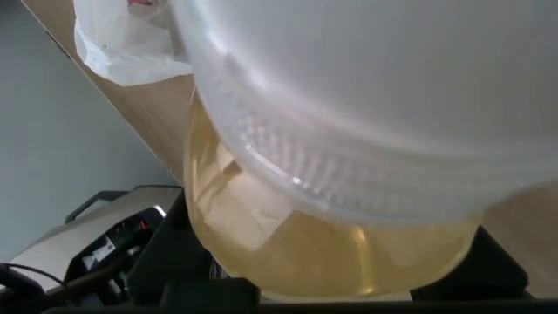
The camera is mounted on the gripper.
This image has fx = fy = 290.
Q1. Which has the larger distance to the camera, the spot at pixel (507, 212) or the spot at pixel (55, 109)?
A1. The spot at pixel (55, 109)

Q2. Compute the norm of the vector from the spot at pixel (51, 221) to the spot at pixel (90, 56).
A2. About 37.3 inches

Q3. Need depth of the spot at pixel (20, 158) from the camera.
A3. About 42.7 inches

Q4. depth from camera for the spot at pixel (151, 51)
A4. About 15.5 inches

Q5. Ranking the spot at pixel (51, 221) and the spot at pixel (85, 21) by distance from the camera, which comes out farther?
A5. The spot at pixel (51, 221)

